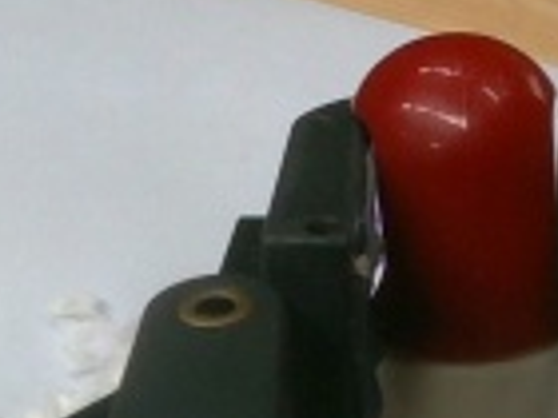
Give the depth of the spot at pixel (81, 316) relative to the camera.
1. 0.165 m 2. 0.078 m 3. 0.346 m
3
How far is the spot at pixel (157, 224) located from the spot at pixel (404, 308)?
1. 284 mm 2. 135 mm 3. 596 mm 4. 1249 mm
1
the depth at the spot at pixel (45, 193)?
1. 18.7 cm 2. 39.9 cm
2
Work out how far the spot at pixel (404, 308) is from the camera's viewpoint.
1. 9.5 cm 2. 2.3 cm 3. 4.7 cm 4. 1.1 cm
1
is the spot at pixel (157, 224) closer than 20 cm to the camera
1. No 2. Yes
1
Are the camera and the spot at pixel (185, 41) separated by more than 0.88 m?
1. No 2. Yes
1
